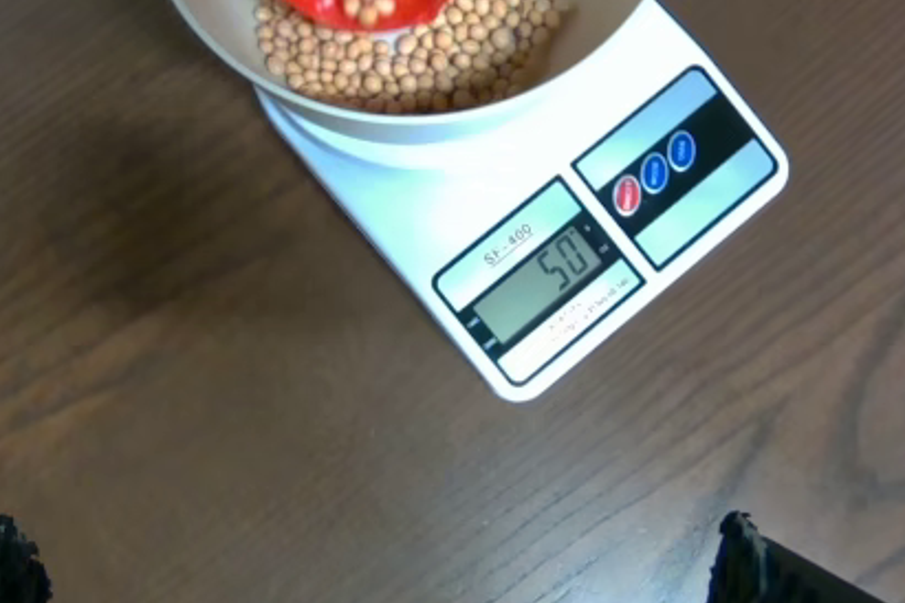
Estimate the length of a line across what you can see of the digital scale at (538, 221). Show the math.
Actual size: about 15.4 cm
Opposite edges: (384, 255), (670, 17)
Apparent size = sqrt((670 - 384)^2 + (255 - 17)^2) = 372 px
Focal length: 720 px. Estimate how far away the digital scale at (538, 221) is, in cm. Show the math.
Distance = focal length * actual size / apparent size = 720 * 15.4 / 372 = 29.8 cm
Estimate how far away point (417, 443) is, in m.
0.297
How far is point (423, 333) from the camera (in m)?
0.303
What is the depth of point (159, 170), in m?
0.315
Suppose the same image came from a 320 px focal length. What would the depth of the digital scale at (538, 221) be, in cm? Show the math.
Distance = focal length * actual size / apparent size = 320 * 15.4 / 372 = 13.2 cm
